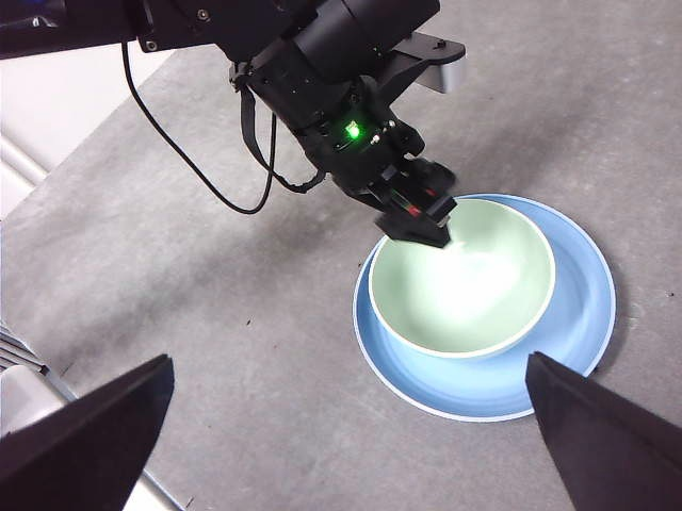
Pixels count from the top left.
### How far ahead along the tool axis is the whole plate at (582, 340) from the TCP, in cm? Round it.
21 cm

### Is the whole plate positioned to the left or right of the gripper in this frame?
Right

